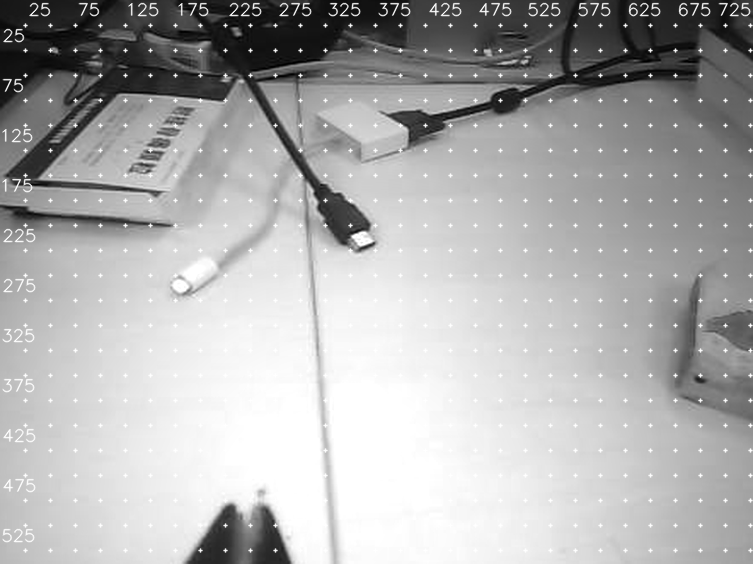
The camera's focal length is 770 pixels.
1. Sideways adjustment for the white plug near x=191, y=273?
left: 57 millimetres
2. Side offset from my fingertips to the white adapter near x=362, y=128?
right: 32 millimetres
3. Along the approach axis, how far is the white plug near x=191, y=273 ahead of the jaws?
256 millimetres
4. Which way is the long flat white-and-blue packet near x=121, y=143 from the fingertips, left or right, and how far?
left: 114 millimetres
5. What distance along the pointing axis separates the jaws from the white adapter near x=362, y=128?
417 millimetres
